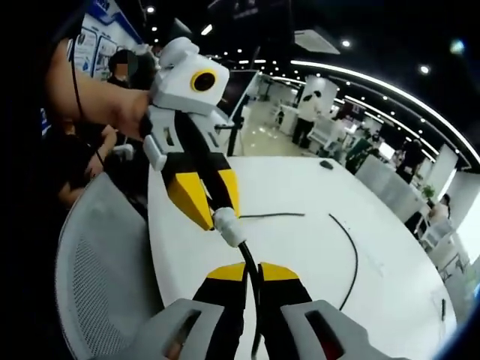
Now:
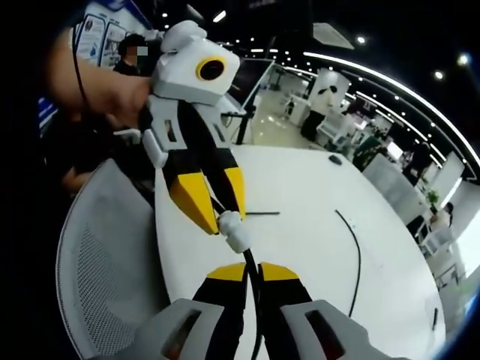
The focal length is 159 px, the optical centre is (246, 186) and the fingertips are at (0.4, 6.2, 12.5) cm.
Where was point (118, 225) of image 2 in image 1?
[112, 237]
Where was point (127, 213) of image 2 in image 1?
[122, 225]
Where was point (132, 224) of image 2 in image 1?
[126, 237]
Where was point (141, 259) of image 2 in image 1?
[136, 269]
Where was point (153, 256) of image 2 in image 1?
[147, 269]
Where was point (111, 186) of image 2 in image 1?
[105, 198]
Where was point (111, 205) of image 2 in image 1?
[106, 217]
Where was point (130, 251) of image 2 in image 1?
[125, 262]
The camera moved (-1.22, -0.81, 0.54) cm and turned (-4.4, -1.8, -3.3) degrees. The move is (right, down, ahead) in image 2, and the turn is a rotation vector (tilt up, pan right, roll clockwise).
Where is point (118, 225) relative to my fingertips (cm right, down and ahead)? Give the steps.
Match in image 1: (112, 237)
Lens distortion: too large to triangulate
Depth by eye ≈ 20.7 cm
Right of the camera ≈ -22.9 cm
Down from the camera ≈ 6.8 cm
From the fingertips = (right, down, depth) - fingertips = (-22.9, 6.8, 20.7) - (0.4, 6.2, 12.5) = (-23.3, 0.6, 8.2) cm
Is that point where the fingertips would close? no
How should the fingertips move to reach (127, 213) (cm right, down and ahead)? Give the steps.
Match in image 1: (122, 225)
Lens distortion: too large to triangulate
Depth by eye ≈ 24.4 cm
Right of the camera ≈ -23.3 cm
Down from the camera ≈ 5.2 cm
From the fingertips = (right, down, depth) - fingertips = (-23.3, 5.2, 24.4) - (0.4, 6.2, 12.5) = (-23.7, -1.0, 11.9) cm
Is that point where the fingertips would close? no
